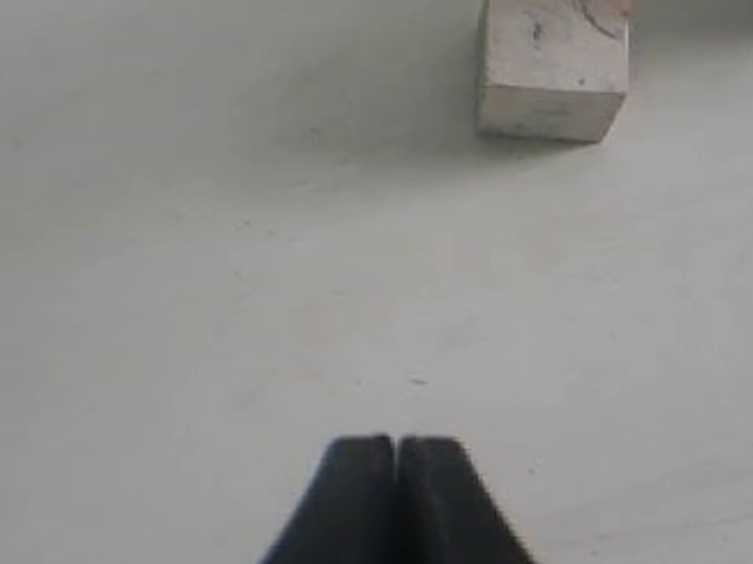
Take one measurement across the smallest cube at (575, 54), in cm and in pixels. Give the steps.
Actual size ~ 4.0 cm
Opposite edges: (483, 54), (627, 54)
Apparent size = 627 - 483 = 144 px
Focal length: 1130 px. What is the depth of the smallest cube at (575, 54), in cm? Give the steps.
Depth = focal length * actual size / apparent size = 1130 * 4.0 / 144 = 31.4 cm
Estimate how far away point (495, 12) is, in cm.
32.2
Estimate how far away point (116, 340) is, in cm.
33.3
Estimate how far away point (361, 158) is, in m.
0.350
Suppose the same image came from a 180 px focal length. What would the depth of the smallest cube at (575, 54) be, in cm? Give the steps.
Depth = focal length * actual size / apparent size = 180 * 4.0 / 144 = 5.0 cm
